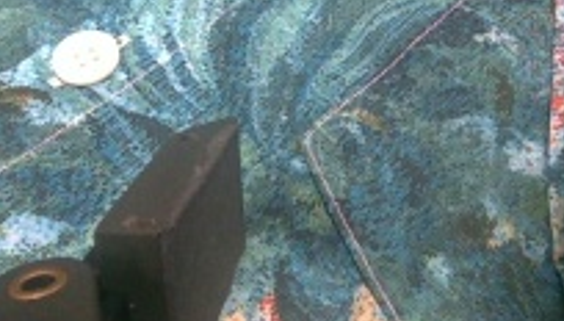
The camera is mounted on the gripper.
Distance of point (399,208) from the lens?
~0.108 m.
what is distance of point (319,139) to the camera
~0.116 m.
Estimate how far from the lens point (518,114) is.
~0.113 m.
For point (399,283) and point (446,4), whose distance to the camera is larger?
Point (446,4).
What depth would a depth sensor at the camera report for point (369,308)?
~0.101 m.
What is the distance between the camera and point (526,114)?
~0.112 m.
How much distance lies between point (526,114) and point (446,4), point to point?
~0.032 m.
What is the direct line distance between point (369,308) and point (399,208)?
~0.019 m.
